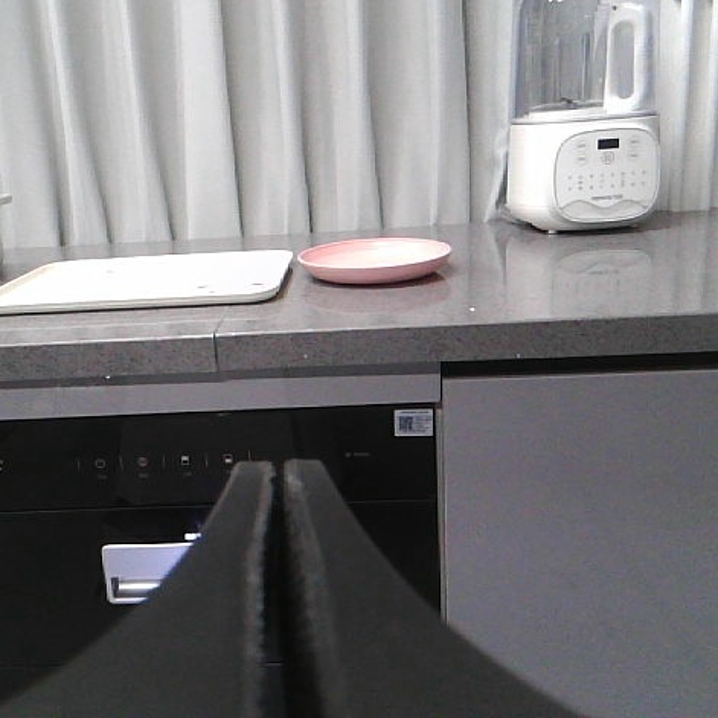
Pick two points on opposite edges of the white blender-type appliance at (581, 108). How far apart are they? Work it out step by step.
Physical span: about 21.5 cm
Edges: (514, 108), (654, 108)
Span in the image = 654 - 514 = 140 px
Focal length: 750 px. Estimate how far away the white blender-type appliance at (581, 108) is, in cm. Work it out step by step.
Depth = focal length * physical span / span in the image = 750 * 21.5 / 140 = 115.2 cm
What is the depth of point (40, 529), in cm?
86.6
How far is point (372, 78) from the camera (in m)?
1.296
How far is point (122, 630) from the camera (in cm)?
7.2
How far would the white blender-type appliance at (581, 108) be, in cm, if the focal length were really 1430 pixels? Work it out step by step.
Depth = focal length * physical span / span in the image = 1430 * 21.5 / 140 = 219.6 cm
